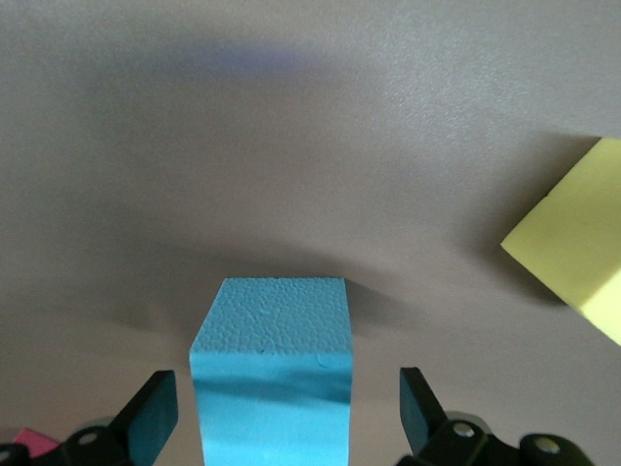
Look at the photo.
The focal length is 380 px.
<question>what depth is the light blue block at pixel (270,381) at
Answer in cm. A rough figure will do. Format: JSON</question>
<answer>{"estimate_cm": 13}</answer>
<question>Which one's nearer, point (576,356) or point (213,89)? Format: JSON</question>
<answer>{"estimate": "point (213,89)"}</answer>
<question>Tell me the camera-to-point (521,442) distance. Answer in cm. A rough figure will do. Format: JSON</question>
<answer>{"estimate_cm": 10}</answer>
